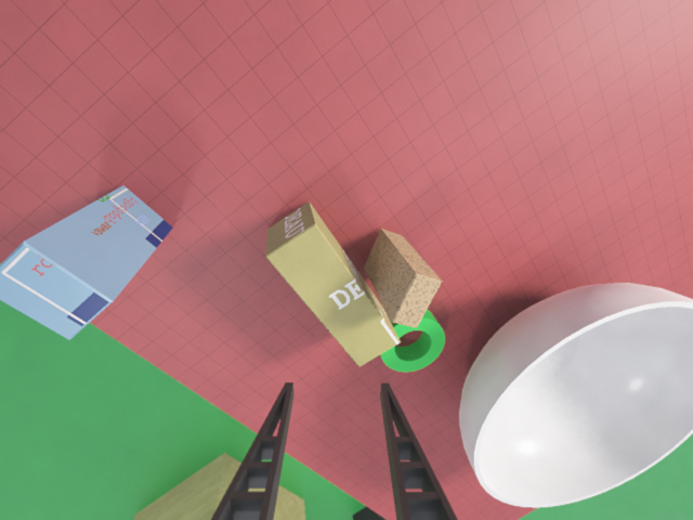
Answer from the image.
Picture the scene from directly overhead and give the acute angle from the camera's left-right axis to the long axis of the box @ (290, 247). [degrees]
58
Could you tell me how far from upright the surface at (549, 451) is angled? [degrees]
31
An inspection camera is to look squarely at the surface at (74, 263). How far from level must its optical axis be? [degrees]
0
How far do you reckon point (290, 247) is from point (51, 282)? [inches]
4
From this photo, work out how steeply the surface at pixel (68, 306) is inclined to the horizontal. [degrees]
0
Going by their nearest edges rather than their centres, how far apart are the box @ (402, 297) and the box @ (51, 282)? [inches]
5
